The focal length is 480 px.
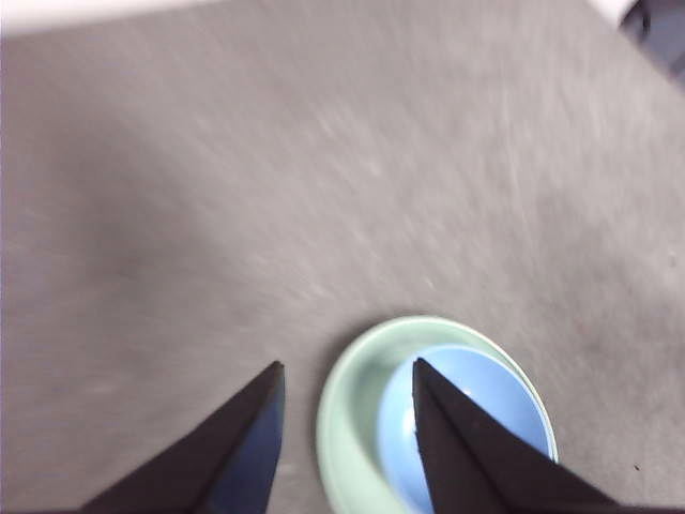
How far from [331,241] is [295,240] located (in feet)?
0.116

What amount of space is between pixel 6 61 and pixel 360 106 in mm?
362

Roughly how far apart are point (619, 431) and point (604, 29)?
67.0 centimetres

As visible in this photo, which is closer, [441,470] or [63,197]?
[441,470]

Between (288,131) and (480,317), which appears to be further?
(288,131)

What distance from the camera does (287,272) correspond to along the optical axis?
1.487 feet

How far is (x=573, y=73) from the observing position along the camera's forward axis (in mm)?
731

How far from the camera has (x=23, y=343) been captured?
14.41 inches

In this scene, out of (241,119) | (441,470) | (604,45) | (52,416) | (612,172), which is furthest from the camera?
(604,45)

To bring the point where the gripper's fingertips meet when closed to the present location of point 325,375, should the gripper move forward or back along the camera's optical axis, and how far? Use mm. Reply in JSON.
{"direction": "forward", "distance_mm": 295}

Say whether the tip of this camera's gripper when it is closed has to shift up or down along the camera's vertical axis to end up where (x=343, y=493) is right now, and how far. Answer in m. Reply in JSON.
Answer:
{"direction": "down", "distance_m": 0.147}

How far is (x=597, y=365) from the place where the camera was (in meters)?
0.497

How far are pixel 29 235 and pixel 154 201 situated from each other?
0.102 metres

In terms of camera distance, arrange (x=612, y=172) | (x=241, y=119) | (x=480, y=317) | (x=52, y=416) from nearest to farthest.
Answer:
(x=52, y=416) → (x=480, y=317) → (x=241, y=119) → (x=612, y=172)

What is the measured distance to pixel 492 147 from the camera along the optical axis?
60.8cm

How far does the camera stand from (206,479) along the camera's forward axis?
0.241 feet

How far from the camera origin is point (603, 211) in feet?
1.999

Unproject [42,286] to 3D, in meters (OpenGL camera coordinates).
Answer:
(-0.245, -0.023, -0.388)

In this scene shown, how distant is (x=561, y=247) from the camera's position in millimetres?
561

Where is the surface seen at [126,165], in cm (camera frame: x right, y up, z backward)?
(-21.0, 8.7, -45.9)

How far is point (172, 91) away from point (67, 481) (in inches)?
14.69

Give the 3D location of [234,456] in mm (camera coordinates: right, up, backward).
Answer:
(-20, -34, -83)

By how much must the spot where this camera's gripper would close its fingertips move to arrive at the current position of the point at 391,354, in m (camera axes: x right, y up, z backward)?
(0.036, -0.058, -0.315)

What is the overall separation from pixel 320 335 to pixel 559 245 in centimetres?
30.8

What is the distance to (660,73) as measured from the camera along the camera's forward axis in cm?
80.1

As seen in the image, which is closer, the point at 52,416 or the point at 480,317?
the point at 52,416

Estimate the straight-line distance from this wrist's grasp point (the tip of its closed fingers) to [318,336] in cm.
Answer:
31.3
